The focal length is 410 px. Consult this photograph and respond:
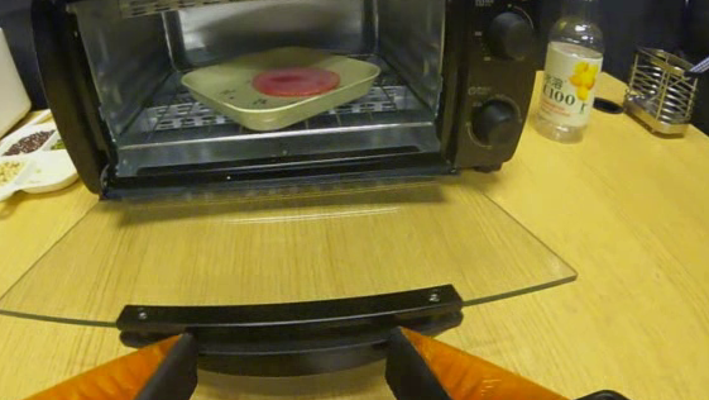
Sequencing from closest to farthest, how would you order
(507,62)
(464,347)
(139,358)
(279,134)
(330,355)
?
1. (139,358)
2. (330,355)
3. (464,347)
4. (507,62)
5. (279,134)

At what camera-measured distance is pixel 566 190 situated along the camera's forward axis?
30.2cm

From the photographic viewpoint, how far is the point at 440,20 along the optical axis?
0.750 ft

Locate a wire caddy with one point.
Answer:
(660, 87)

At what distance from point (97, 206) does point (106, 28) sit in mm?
163

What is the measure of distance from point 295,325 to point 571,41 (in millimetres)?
342

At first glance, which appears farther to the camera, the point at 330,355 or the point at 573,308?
the point at 573,308

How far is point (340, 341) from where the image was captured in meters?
0.147

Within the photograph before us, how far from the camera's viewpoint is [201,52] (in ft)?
1.346

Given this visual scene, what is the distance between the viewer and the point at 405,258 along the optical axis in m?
0.247

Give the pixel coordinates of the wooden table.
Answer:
(691,265)

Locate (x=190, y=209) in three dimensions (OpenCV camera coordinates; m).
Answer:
(-0.121, 0.009, 0.282)

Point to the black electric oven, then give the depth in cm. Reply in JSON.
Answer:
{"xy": [281, 68], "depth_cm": 33.9}

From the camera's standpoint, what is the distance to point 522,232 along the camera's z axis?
26.5cm

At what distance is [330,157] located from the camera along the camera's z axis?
0.273m

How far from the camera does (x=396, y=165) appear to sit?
0.279 metres

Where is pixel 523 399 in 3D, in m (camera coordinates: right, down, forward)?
(0.050, 0.063, 0.094)

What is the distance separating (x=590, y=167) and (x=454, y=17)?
0.214 meters

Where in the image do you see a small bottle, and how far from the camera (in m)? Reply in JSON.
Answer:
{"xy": [569, 74], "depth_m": 0.316}

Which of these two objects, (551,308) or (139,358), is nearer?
(139,358)

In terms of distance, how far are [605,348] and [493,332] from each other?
0.074 meters
